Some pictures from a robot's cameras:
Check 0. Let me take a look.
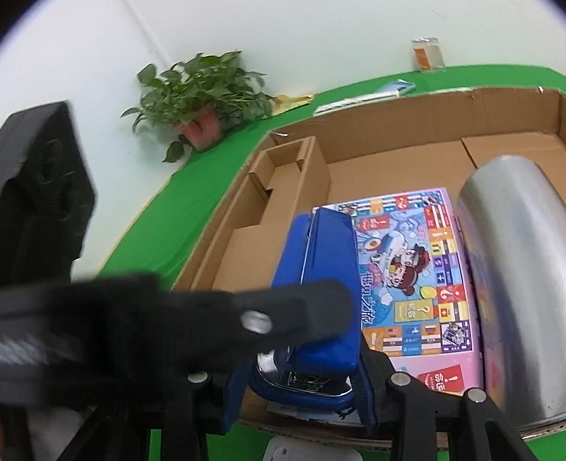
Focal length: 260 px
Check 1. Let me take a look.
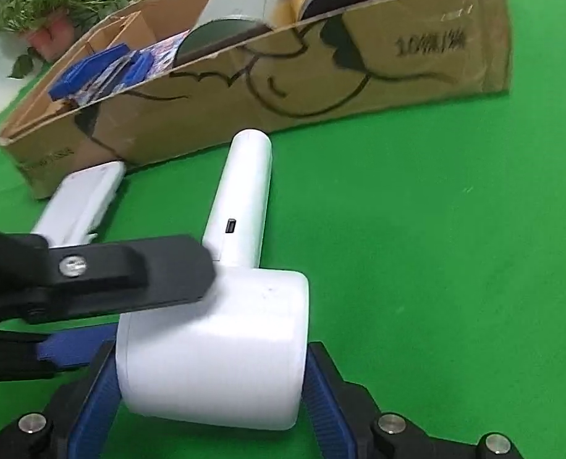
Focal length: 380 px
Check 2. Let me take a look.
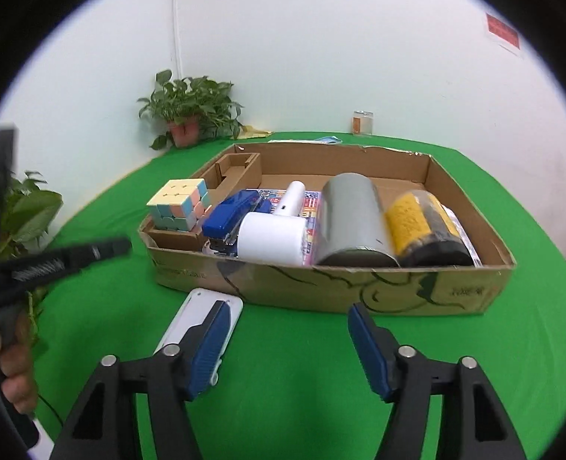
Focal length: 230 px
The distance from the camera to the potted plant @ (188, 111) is 78.9 cm.
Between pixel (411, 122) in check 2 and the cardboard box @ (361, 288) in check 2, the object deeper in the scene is pixel (411, 122) in check 2.
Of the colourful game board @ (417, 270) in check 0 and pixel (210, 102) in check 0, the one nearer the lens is the colourful game board @ (417, 270) in check 0.
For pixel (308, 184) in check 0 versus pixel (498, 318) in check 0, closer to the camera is pixel (498, 318) in check 0.
